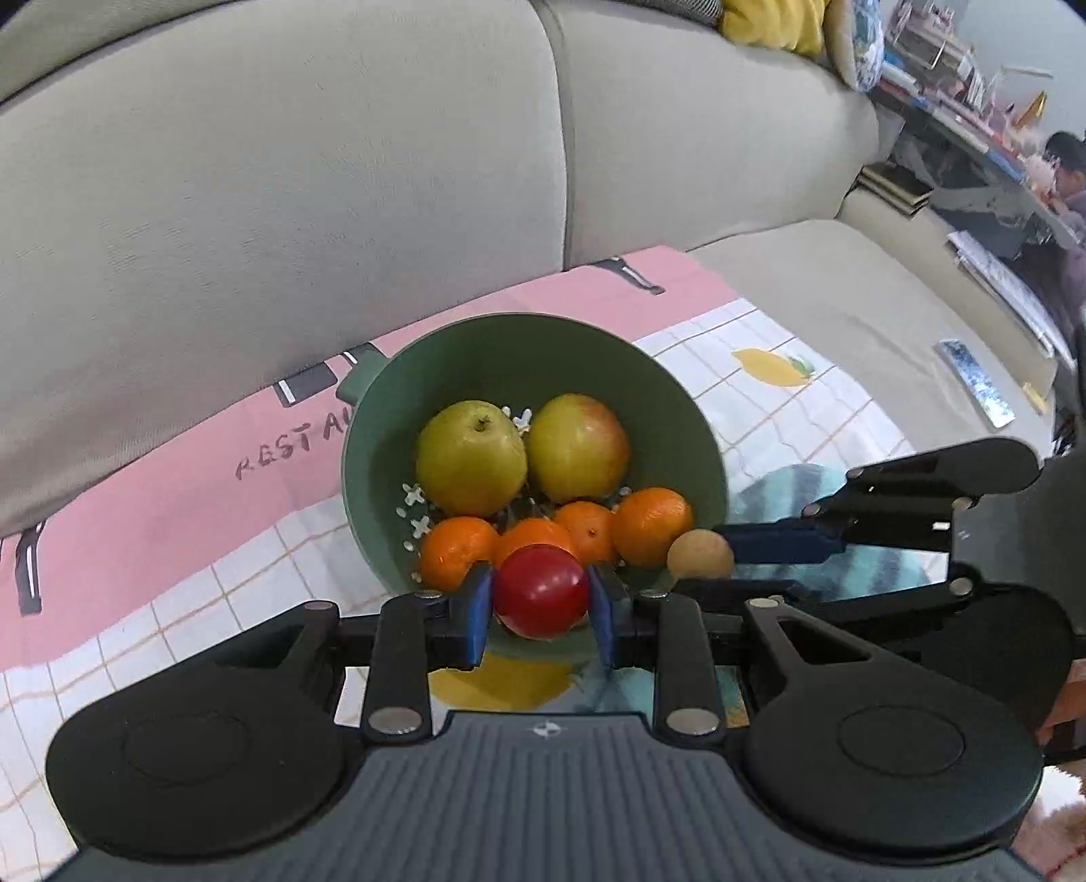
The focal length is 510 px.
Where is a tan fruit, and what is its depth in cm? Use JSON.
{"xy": [700, 555], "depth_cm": 19.3}
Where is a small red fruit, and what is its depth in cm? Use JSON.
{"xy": [541, 590], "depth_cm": 13.5}
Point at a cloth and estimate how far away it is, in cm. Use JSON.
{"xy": [170, 475], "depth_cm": 27.3}
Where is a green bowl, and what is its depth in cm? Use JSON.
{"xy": [651, 379], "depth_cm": 29.7}
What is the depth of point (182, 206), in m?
0.231
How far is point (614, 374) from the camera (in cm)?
30.7
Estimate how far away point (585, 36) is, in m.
0.352
